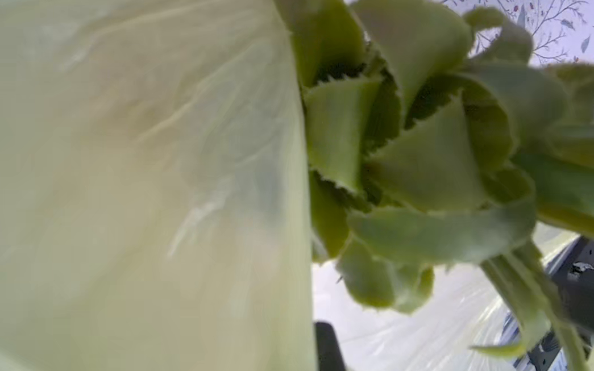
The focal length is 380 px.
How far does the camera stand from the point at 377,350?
0.316 metres

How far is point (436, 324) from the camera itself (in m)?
0.347

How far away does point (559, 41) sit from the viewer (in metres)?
0.401

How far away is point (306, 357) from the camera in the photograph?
84 millimetres

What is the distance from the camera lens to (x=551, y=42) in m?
0.394

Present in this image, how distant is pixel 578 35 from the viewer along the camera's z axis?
0.419 m
